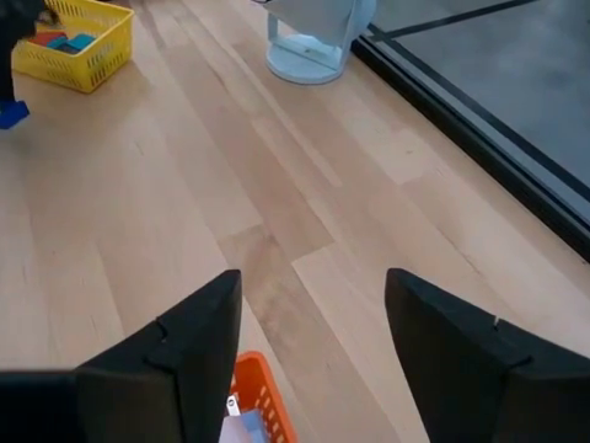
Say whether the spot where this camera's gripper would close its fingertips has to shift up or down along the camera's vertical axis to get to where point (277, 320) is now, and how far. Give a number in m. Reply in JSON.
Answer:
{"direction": "down", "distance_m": 0.059}

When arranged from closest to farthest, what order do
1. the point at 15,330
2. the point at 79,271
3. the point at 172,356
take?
the point at 172,356 → the point at 15,330 → the point at 79,271

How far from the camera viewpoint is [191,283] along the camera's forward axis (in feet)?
1.055

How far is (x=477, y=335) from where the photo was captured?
0.069 m

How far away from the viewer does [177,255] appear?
337mm

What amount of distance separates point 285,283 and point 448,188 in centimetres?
20.0

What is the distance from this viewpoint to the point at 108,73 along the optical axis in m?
0.475

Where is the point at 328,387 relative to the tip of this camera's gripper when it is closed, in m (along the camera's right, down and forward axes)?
(0.017, 0.098, 0.171)

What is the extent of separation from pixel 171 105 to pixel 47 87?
6.08 inches

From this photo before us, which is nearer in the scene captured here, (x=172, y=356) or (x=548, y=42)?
(x=172, y=356)

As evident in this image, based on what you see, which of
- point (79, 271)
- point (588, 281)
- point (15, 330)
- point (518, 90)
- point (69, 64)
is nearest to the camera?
point (15, 330)

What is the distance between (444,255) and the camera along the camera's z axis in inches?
14.10

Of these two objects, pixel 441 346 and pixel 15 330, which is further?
pixel 15 330

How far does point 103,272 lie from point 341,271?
0.645 feet

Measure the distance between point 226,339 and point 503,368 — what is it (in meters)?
0.052

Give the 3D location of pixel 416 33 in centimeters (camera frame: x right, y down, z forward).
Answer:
(70.4, -109.3, 233.0)

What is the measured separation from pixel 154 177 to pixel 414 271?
260 mm

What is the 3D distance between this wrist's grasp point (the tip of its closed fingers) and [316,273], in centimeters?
22.9

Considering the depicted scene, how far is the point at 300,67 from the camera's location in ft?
1.669

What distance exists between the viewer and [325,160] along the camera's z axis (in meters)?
0.421

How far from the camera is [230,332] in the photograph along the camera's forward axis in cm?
8.9

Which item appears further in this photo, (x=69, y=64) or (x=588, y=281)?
(x=69, y=64)

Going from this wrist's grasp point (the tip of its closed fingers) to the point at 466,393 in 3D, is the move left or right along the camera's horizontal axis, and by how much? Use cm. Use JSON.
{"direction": "right", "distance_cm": 2.3}

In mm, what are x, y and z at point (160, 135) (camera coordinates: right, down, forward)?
(-146, -92, 425)

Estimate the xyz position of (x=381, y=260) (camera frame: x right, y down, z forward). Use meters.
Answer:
(0.075, 0.034, 0.350)

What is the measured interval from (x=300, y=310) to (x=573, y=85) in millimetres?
2458

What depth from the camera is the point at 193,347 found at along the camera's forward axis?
65 mm
